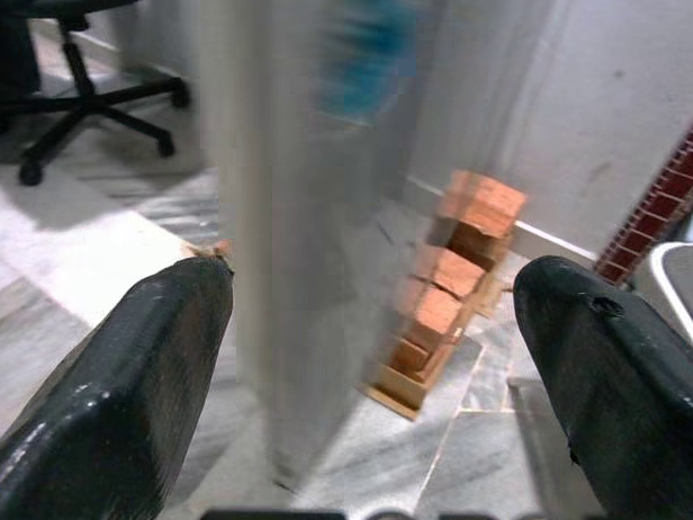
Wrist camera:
Give me the depth of the spot at pixel column 149, row 216.
A: 2382 mm B: 1164 mm
B
How far is the spot at pixel column 644, row 144 from me, looking through this camera?
A: 1749 mm B: 885 mm C: 447 mm
B
depth of the spot at pixel column 523, row 221
A: 1870 mm B: 1120 mm C: 5213 mm D: 3122 mm
B
